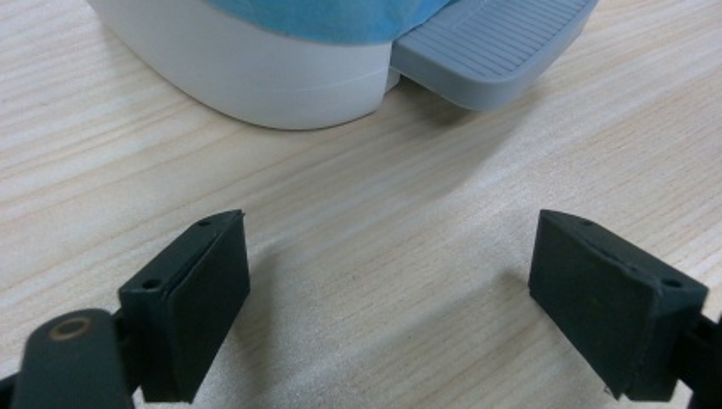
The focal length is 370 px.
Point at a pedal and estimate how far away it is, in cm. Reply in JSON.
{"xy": [492, 46], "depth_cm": 11.1}
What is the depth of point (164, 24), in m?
0.108
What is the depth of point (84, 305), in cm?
10.3
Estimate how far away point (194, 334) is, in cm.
6.6
